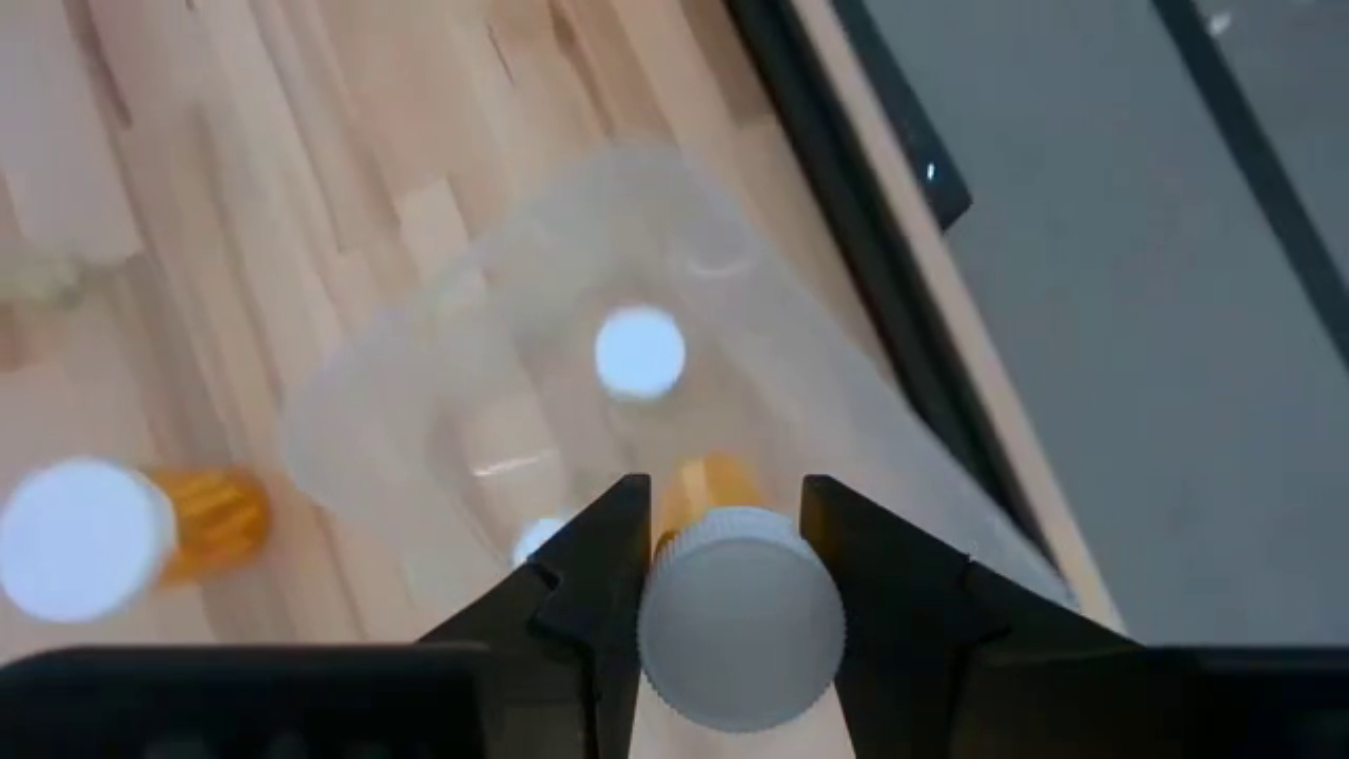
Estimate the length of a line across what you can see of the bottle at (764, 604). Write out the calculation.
True size ≈ 2.4 cm
Edges: (650, 574), (843, 626)
Size in the image = √((843 - 650)² + (626 - 574)²) = 200 px
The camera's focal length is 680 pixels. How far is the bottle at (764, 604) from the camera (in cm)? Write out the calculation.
Distance from the camera = focal length · true size / size in the image = 680 · 2.4 / 200 = 8.2 cm
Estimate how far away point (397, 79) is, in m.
0.280
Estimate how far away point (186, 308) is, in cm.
26.8
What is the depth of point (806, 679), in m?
0.083
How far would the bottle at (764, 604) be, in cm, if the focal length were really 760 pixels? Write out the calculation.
Distance from the camera = focal length · true size / size in the image = 760 · 2.4 / 200 = 9.1 cm
